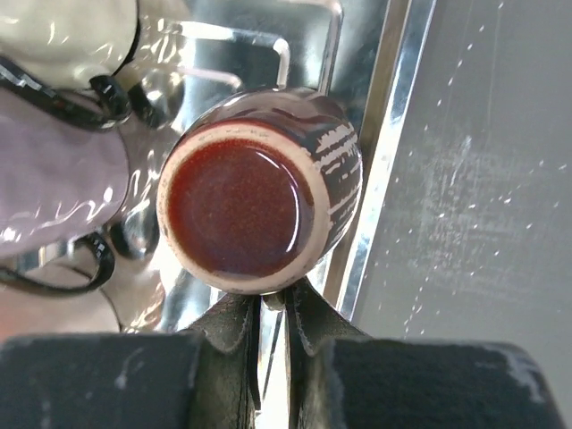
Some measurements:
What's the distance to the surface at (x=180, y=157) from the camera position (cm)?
The depth is 8.2 centimetres.

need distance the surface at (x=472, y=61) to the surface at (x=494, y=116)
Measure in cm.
Looks like 2.9 centimetres.

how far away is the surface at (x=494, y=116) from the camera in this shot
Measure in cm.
17.2 centimetres, roughly.

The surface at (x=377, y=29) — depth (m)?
It's 0.170 metres away.

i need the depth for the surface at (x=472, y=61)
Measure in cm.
16.8 centimetres or so.

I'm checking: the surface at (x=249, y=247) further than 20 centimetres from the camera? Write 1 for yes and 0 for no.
0

